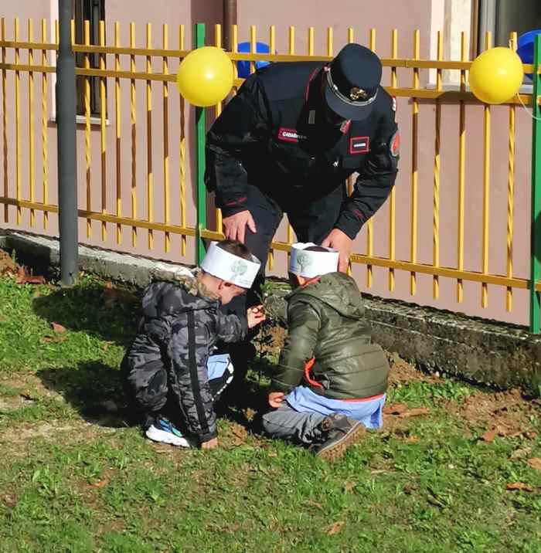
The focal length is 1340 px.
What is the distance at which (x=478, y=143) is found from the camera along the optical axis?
850 centimetres

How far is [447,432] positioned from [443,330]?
93cm

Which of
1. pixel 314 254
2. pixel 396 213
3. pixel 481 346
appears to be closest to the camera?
pixel 314 254

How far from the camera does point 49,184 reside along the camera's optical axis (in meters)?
12.4

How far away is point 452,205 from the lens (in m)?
8.62

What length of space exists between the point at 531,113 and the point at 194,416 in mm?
2285

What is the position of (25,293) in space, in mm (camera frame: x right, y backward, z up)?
(-1602, -8781, -114)

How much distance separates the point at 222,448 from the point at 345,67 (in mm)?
1734

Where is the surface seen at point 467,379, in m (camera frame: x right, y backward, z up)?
(1.01, -6.90, -0.53)

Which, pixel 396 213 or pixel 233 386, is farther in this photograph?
pixel 396 213

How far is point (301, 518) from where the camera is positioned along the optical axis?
5105 millimetres

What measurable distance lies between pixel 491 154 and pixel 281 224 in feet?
5.59

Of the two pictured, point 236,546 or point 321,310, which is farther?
point 321,310

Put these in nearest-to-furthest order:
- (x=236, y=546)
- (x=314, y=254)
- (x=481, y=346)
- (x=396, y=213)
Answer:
(x=236, y=546)
(x=314, y=254)
(x=481, y=346)
(x=396, y=213)

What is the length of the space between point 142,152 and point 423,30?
3.04 meters

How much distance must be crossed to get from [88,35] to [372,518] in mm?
4763

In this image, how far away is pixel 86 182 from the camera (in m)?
9.02

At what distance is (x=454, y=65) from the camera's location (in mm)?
6781

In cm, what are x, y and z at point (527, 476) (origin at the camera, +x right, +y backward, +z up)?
(107, -560, -83)

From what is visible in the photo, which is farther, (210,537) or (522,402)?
(522,402)

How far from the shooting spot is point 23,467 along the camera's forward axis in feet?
18.6

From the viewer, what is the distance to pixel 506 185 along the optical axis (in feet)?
27.6

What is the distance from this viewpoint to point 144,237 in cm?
1045
